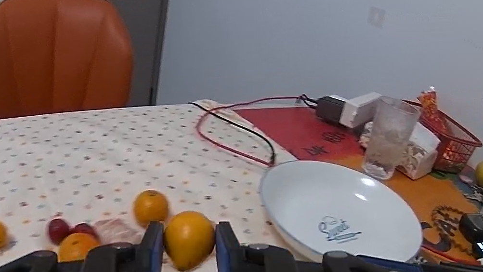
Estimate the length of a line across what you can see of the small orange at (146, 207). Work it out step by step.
Actual size ~ 3.8 cm
Opposite edges: (133, 212), (167, 201)
Size in pixels = sqrt((167 - 133)**2 + (212 - 201)**2) = 36 px
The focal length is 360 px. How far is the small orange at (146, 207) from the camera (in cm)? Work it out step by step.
Distance = focal length * actual size / size in pixels = 360 * 3.8 / 36 = 38.0 cm
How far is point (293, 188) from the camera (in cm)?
44.9
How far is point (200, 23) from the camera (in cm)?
173.1
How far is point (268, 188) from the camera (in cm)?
41.7
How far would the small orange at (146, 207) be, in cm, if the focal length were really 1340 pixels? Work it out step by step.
Distance = focal length * actual size / size in pixels = 1340 * 3.8 / 36 = 141.4 cm
